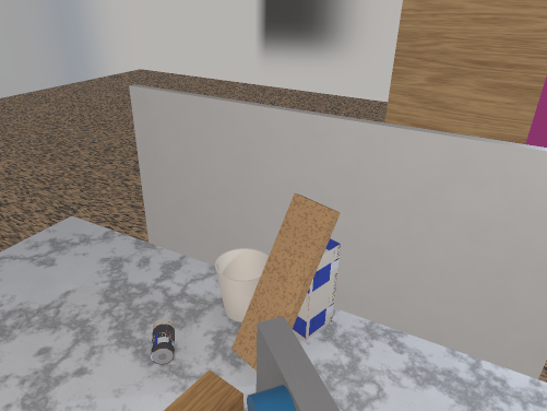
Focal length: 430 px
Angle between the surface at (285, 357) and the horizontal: 0°
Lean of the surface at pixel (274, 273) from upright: 29°
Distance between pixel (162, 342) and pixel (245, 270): 18.7 cm
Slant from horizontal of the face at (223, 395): 0°
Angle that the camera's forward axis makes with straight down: 62°
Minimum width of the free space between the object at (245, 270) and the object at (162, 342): 8.5 cm
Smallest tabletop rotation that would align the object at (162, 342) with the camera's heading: 12°
